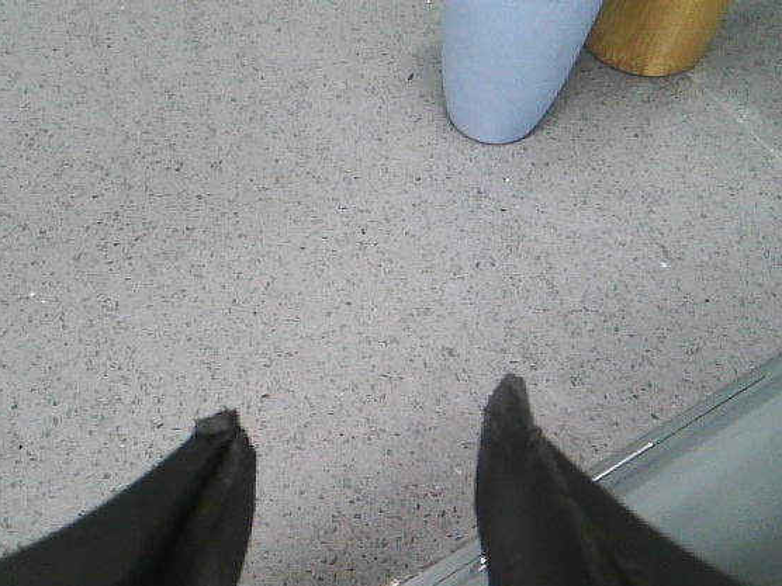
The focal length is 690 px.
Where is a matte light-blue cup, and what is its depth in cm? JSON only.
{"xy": [508, 49], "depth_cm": 32.3}
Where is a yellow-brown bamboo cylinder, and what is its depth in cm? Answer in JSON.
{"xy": [639, 35], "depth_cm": 40.4}
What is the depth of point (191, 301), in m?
0.338
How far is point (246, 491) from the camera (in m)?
0.114
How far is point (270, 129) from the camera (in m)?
0.396
